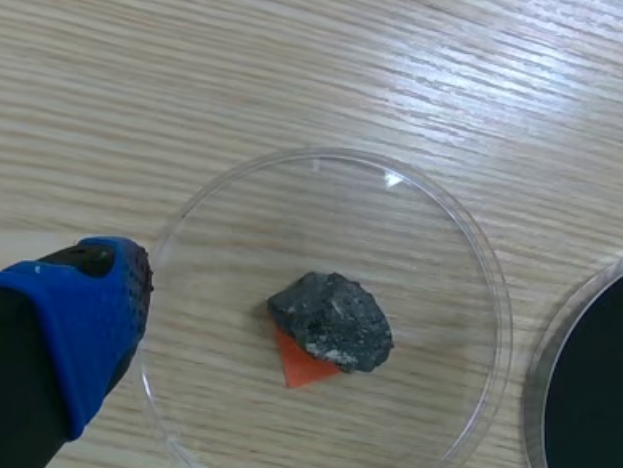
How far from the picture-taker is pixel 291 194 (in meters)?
0.166

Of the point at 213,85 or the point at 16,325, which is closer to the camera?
the point at 16,325

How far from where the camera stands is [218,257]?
0.535 ft

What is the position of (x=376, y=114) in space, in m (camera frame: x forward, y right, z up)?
(0.169, 0.017, 0.032)

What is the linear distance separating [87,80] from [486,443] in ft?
0.465

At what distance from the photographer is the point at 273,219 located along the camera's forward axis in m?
0.165

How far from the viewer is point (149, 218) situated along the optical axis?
0.162 metres

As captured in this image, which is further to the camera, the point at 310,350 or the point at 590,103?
the point at 590,103

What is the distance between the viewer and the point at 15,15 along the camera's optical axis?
0.163 metres

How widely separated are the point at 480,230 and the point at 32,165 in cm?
11.7

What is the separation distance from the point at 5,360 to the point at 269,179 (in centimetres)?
9.6

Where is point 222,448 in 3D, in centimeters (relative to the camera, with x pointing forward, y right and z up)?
(16.0, -2.3, -5.5)

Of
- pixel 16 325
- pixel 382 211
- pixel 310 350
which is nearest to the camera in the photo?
pixel 16 325

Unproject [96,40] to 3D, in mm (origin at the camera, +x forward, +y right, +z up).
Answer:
(164, -54, 49)

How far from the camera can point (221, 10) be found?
0.167m

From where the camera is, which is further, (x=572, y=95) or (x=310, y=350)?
(x=572, y=95)

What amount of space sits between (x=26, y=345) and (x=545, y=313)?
134 millimetres

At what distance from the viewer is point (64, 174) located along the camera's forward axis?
0.161 m

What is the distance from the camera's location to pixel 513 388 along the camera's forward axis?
168 millimetres

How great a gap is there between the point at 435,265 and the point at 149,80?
0.089 meters

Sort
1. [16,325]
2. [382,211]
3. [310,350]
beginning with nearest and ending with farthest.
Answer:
1. [16,325]
2. [310,350]
3. [382,211]

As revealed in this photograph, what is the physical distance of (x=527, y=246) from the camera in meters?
0.171

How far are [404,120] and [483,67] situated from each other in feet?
0.088
